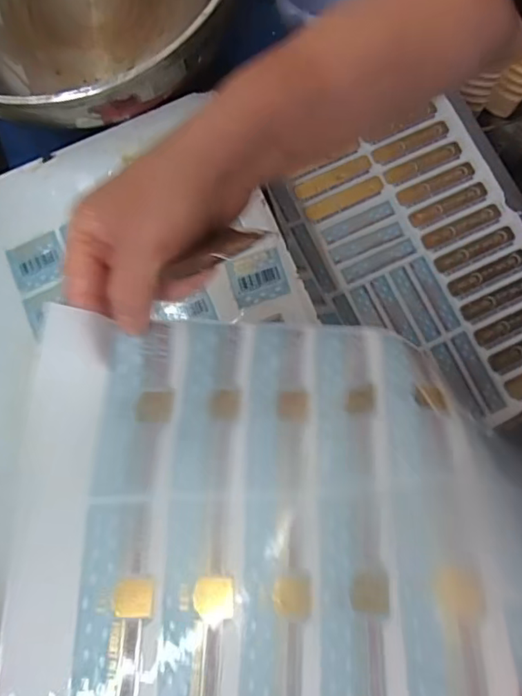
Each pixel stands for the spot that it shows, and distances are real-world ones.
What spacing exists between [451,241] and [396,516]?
379mm

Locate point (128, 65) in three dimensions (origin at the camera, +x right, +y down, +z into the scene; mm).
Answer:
(-131, -283, 507)

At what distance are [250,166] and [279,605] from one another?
228 mm

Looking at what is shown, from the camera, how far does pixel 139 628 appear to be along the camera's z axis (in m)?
0.305

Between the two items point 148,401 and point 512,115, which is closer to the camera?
point 148,401

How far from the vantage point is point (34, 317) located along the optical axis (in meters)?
0.473

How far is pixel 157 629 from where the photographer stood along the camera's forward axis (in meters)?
0.305

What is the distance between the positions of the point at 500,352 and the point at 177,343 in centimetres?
39.2

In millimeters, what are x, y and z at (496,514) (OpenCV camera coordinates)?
(116, 80, 272)

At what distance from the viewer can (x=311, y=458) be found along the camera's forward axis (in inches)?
12.44

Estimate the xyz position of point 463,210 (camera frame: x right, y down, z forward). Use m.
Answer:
(0.225, -0.155, 0.572)

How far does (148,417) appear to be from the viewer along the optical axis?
29.8 centimetres

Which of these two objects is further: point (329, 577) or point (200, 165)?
point (329, 577)

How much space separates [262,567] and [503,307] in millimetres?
395

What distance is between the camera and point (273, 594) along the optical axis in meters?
0.299

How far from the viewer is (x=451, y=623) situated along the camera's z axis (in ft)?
0.820

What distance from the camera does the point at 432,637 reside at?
250 millimetres

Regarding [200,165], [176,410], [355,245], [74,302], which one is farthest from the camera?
[355,245]

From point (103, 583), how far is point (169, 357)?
0.407 feet

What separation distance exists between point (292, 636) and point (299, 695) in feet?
0.078

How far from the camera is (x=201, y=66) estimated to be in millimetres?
463

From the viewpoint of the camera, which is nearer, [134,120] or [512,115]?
[134,120]

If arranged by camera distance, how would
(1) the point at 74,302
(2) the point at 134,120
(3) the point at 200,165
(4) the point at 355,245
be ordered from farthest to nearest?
(4) the point at 355,245
(2) the point at 134,120
(1) the point at 74,302
(3) the point at 200,165
